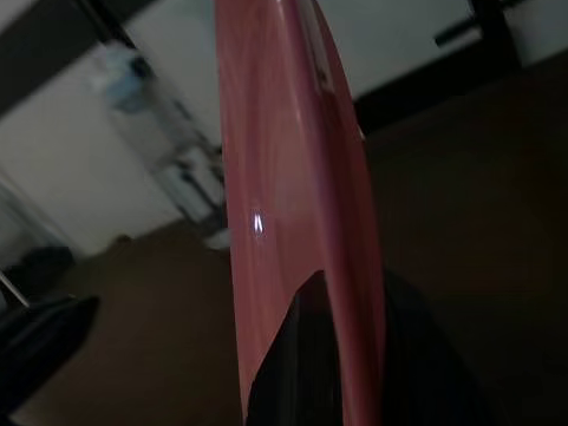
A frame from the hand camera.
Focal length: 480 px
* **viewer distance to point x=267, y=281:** 19.9 centimeters
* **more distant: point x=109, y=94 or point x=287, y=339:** point x=109, y=94
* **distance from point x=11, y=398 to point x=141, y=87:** 32.6 centimeters
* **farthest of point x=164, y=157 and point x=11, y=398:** point x=164, y=157
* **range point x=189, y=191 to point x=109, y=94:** 12.4 centimeters
